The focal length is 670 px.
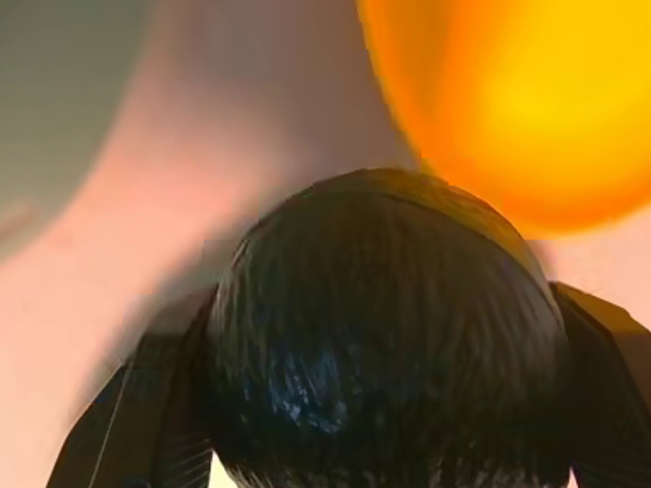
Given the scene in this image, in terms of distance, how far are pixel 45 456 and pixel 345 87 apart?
130mm

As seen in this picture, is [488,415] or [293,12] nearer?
[488,415]

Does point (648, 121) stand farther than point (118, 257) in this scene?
Yes

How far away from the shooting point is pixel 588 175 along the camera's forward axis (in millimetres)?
216

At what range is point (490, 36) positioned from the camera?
0.183m

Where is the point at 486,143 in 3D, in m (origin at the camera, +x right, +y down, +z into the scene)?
(0.047, -0.029, 0.194)

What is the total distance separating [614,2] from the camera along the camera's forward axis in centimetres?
19.9

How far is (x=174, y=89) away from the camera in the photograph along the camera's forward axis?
0.517 feet

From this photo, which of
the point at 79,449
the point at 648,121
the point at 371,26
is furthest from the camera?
the point at 648,121

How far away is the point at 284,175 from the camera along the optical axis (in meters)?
0.181

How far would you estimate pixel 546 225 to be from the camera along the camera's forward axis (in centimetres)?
20.4

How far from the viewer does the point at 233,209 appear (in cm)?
17.8

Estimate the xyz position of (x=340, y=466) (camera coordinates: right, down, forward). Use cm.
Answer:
(0.2, 3.0, 9.0)

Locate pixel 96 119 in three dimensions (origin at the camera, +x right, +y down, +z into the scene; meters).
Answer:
(-0.052, -0.028, 0.152)

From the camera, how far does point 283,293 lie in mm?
93

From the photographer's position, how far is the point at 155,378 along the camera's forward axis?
0.094 metres

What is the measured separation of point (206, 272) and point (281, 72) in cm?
5.7

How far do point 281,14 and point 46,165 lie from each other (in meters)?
0.065

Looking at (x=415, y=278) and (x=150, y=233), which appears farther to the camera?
(x=150, y=233)

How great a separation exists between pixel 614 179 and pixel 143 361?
17.7 centimetres

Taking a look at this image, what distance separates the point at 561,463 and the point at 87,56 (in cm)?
12.3

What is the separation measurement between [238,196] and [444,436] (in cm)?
10.5

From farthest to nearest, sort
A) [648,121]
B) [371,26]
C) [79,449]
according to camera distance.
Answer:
1. [648,121]
2. [371,26]
3. [79,449]
